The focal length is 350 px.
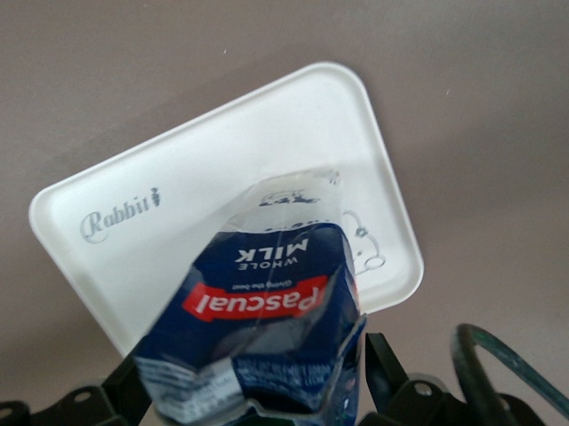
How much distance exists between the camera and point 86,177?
29.4cm

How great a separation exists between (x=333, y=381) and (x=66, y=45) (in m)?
0.305

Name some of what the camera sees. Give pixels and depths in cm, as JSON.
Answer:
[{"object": "milk", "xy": [267, 310], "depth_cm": 10.7}]

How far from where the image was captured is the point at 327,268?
123 millimetres

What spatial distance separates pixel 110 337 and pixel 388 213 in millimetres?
296

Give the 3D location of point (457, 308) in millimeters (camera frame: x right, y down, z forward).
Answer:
(163, 90, 327)

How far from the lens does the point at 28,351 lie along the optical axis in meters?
0.361

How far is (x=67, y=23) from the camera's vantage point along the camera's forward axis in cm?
25.7

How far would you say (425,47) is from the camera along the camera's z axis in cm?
25.4

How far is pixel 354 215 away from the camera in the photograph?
29.6cm

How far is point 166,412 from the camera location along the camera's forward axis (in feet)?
0.319

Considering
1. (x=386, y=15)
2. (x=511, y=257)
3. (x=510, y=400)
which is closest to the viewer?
(x=510, y=400)

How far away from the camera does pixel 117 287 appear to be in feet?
1.077

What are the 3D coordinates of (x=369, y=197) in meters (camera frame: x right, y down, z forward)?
(0.070, -0.014, 0.290)

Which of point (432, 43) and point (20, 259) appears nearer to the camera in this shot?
point (432, 43)

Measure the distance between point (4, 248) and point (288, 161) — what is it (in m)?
0.282

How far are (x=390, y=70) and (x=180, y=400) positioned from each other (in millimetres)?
255

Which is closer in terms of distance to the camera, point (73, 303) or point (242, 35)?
point (242, 35)
